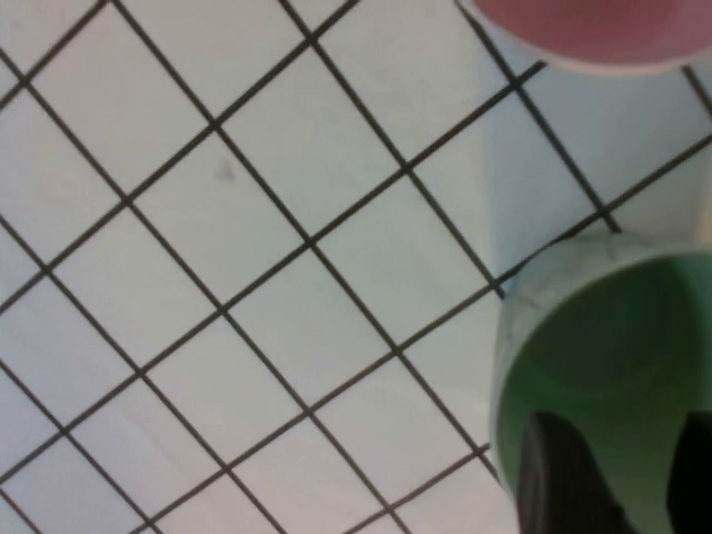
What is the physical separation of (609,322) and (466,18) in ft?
0.355

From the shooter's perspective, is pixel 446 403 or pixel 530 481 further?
pixel 446 403

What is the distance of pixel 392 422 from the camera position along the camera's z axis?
0.808ft

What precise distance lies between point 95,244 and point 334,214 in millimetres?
85

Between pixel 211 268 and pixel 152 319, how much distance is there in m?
0.030

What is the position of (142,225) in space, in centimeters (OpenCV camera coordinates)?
(-7.3, -1.9, 23.4)

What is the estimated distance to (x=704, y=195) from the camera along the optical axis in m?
0.213

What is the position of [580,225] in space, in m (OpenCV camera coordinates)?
(0.073, -0.018, 0.219)

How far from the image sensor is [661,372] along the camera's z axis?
22.8 cm

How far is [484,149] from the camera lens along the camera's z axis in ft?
0.706

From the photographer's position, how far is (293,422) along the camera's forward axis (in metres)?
0.250

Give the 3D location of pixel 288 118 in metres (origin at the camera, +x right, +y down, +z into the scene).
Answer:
(-0.021, -0.053, 0.218)

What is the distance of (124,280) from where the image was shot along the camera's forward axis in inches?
9.46

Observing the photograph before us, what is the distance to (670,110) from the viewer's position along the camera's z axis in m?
0.206

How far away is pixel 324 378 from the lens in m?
0.244

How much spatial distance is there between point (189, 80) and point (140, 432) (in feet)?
0.429

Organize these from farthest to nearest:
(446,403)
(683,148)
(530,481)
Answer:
(446,403)
(683,148)
(530,481)

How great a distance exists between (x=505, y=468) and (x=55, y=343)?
0.563 ft

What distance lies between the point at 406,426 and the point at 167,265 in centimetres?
10.3

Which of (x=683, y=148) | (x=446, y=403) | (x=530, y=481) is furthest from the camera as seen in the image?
(x=446, y=403)

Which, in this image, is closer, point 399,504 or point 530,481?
point 530,481

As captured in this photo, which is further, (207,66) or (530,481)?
(207,66)

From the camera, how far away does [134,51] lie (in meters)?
0.217
